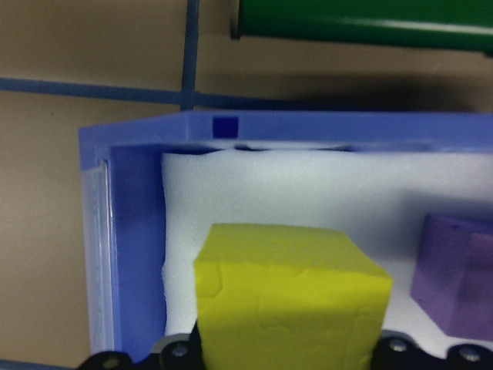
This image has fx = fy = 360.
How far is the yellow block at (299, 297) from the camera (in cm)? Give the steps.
Physical size: about 5.8 cm
Edge pixels: (196, 297), (389, 297)
Size in the image = 389 - 196 = 193 px
Depth = focal length * physical size / size in the image = 360 * 5.8 / 193 = 10.8 cm
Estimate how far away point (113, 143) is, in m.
0.19
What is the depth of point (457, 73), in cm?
26.3
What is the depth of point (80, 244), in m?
0.29
